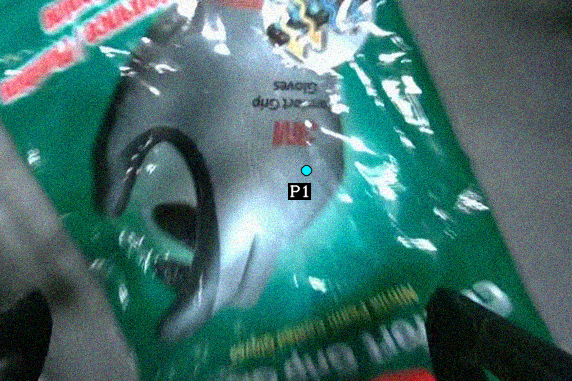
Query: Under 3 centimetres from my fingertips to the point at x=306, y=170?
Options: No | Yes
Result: No
